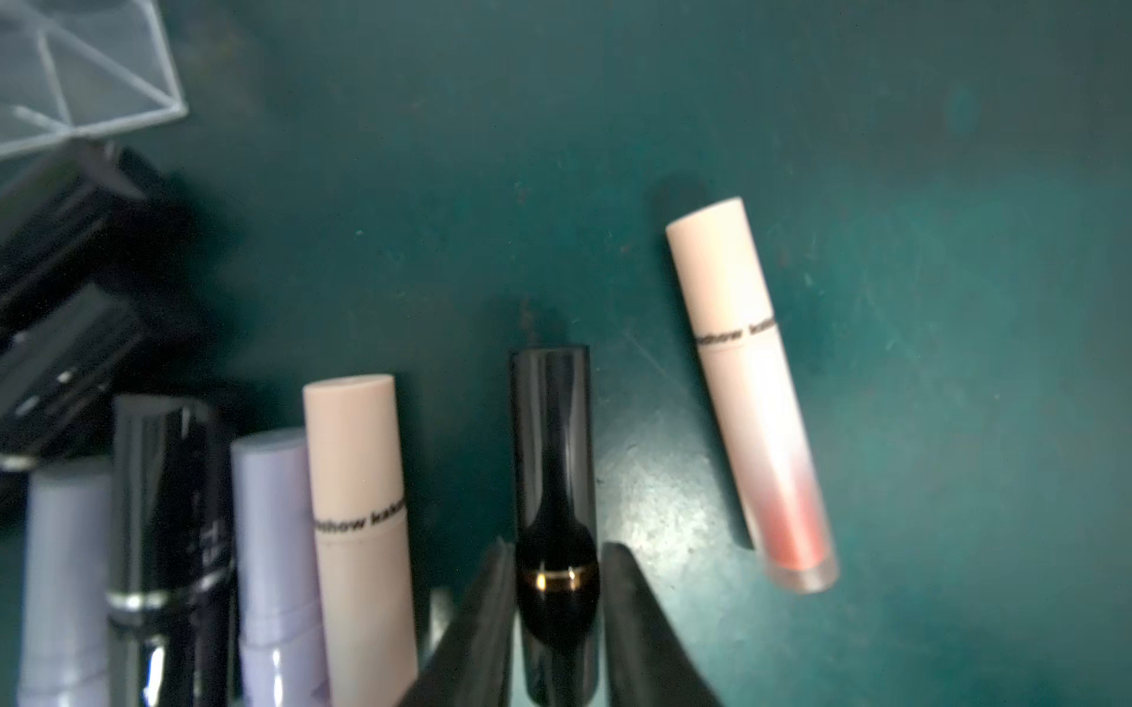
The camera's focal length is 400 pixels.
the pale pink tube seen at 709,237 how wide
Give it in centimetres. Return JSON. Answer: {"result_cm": 1.9}
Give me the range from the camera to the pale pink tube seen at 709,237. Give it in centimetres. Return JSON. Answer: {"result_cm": 9.5}
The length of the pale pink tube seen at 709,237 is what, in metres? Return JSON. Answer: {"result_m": 0.096}
